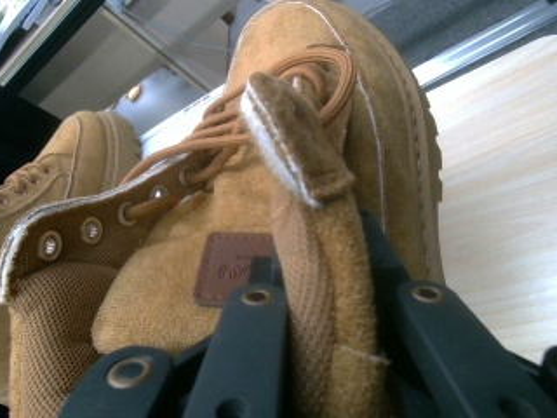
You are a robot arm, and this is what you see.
Subtracting the depth of the spot at pixel (103, 148) from that of the spot at pixel (65, 96) gives 119.6 cm.
The vector from the spot at pixel (291, 312) to the spot at pixel (119, 143) has a length of 33.9 cm.
From the camera's viewpoint, the farther of the spot at pixel (119, 143) and the spot at pixel (467, 47) is the spot at pixel (467, 47).
